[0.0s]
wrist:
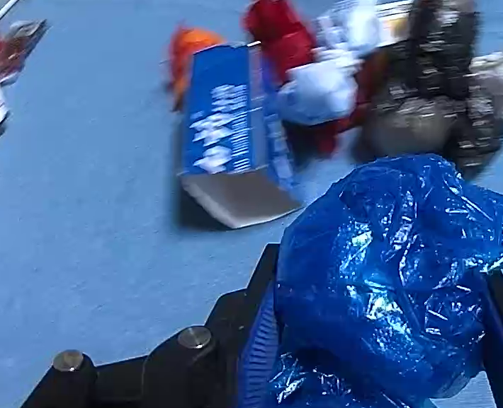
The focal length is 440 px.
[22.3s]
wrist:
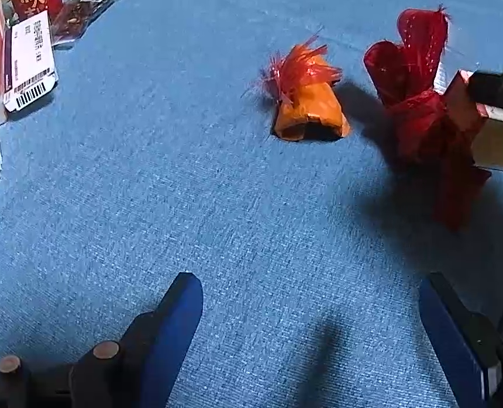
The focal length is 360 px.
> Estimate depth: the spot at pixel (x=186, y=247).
17.2cm
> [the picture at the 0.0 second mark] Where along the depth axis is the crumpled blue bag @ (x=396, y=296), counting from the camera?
8.9cm
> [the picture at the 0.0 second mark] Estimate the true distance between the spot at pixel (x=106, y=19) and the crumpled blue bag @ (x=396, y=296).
41.1cm
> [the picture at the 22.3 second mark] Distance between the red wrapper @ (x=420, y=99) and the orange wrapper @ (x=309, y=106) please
6.4cm
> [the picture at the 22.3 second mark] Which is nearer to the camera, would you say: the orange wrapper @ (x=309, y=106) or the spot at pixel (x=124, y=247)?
the spot at pixel (x=124, y=247)
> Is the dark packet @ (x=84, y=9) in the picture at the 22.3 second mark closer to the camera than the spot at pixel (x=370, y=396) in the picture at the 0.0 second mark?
no
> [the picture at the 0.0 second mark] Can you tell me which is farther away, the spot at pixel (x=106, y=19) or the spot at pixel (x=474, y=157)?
the spot at pixel (x=106, y=19)
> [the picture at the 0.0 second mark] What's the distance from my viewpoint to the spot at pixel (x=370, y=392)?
8.6cm
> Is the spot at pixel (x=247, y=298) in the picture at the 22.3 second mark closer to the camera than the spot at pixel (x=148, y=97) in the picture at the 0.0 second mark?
yes
